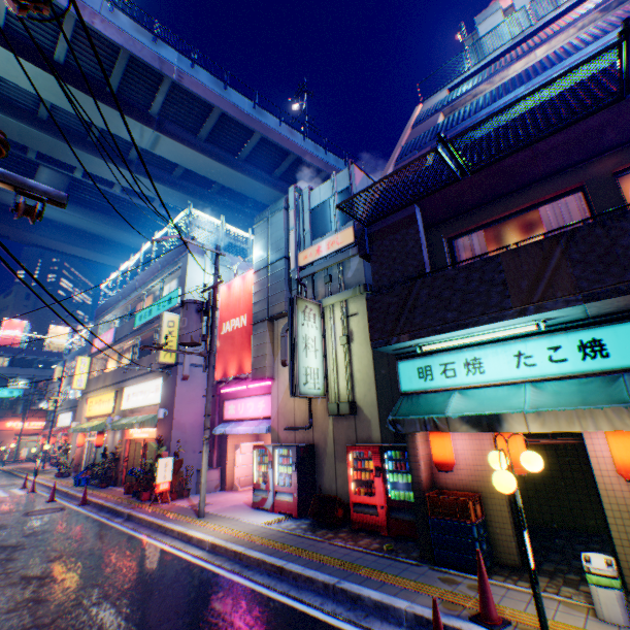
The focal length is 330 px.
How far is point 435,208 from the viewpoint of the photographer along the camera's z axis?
25.1ft

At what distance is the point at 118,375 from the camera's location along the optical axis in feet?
69.4

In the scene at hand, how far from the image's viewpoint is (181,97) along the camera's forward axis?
906 inches

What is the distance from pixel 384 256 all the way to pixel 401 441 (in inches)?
255

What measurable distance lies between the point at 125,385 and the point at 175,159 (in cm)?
1766

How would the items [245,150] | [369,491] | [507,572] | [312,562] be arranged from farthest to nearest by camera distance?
[245,150]
[369,491]
[312,562]
[507,572]

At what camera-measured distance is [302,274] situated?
1321cm

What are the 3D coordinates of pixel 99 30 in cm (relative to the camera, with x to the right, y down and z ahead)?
(-1239, -1637, 1869)

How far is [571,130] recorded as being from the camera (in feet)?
18.7

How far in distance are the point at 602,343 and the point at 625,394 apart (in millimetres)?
962

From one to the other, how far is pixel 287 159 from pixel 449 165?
2502cm

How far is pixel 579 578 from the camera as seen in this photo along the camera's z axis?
18.8ft

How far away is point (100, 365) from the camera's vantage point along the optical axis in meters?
25.8

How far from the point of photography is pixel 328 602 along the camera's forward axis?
5.64m

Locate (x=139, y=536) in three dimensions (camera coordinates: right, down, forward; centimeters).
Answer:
(-513, 646, 969)

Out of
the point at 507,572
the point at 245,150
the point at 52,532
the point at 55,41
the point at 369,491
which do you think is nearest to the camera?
the point at 507,572

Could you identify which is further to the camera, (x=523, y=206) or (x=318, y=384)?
(x=318, y=384)

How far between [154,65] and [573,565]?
96.0 feet

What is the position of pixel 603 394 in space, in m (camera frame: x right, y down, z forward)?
(4.45, 1.22, 5.13)

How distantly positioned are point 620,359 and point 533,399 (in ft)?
4.61

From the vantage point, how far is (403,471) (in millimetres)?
9003

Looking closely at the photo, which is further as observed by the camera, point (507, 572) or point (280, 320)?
point (280, 320)

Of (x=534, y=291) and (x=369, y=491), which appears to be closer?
(x=534, y=291)
